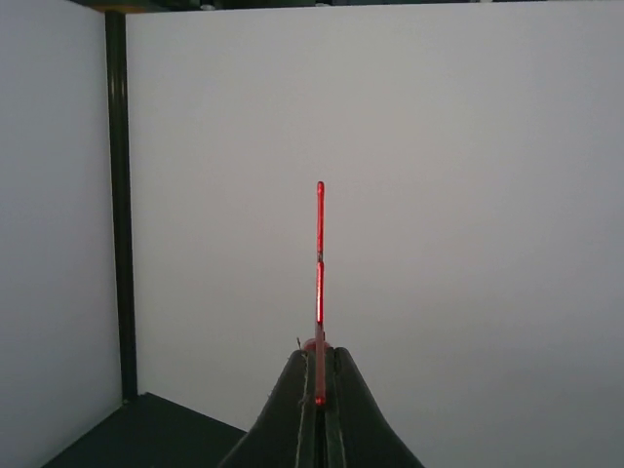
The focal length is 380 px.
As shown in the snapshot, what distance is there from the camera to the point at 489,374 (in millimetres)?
673

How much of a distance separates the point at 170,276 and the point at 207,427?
38.5cm

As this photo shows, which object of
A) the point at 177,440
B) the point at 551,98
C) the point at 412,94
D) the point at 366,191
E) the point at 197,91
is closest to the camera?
the point at 551,98

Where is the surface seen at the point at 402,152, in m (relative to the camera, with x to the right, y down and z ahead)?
(0.159, -0.140, 0.645)

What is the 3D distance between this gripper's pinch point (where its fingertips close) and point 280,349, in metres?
0.773

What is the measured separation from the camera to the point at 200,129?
792mm

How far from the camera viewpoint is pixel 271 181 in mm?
753

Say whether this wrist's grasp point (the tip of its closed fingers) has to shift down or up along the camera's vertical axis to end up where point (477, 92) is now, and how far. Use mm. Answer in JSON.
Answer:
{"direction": "up", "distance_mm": 253}

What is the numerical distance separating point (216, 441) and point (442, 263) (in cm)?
66.8

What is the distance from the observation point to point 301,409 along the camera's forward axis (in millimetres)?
70

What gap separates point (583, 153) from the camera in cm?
54.7

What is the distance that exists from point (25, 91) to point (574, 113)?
91.1 cm

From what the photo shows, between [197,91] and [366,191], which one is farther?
[197,91]

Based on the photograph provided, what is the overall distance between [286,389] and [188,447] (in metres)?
0.962

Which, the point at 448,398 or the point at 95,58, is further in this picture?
the point at 95,58

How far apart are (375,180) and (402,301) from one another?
0.745 ft

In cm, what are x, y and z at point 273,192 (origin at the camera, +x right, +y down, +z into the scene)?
(-6.8, -8.4, 75.7)

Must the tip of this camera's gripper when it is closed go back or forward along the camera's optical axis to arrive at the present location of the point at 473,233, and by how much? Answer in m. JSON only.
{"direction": "forward", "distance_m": 0.535}

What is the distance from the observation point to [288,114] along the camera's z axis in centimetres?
71.0

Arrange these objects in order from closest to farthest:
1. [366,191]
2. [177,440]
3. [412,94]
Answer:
[412,94] < [366,191] < [177,440]

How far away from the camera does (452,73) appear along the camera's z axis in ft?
1.930

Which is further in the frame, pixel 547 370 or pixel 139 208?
pixel 139 208

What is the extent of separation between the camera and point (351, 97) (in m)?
0.657

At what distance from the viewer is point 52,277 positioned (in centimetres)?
79.1

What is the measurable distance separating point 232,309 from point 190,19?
2.001 feet

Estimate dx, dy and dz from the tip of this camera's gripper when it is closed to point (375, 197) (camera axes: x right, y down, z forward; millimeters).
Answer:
(117, -100, 583)

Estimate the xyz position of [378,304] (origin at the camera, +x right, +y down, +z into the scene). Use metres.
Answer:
(0.134, 0.131, 0.723)
